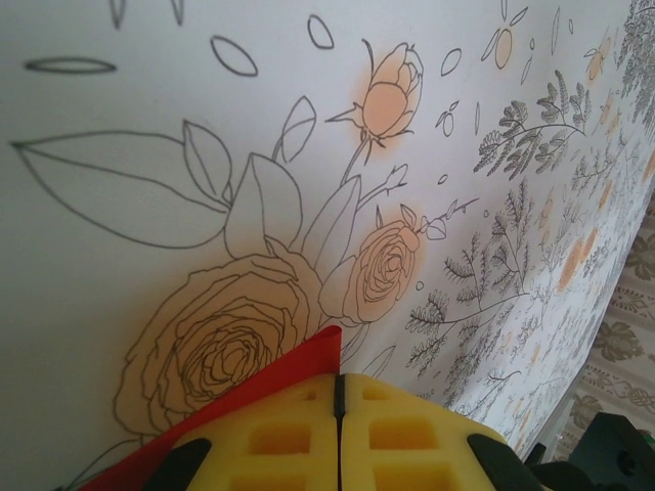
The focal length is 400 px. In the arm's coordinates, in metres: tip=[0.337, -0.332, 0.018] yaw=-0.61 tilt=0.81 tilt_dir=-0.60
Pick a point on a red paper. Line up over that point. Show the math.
Red paper: at (314, 358)
Where the gripper would land: (331, 386)
Gap right in the picture ≈ -0.006 m
Gap up in the picture ≈ 0.013 m
Picture right, in the arm's axes = (cos(yaw), sin(yaw)) = (cos(-0.61), sin(-0.61)) = (0.820, -0.573)
Picture up, in the arm's axes = (-sin(yaw), cos(yaw)) = (0.573, 0.820)
Move = gap right × picture right + gap up × picture up = -0.006 × (0.820, -0.573) + 0.013 × (0.573, 0.820) = (0.003, 0.014) m
Target = tip + move = (0.337, -0.332) + (0.003, 0.014) = (0.340, -0.318) m
Distance to move = √(0.003² + 0.014²) = 0.014 m
Lined up before the move (within 0.02 m)? 0.014 < 0.02, so yes
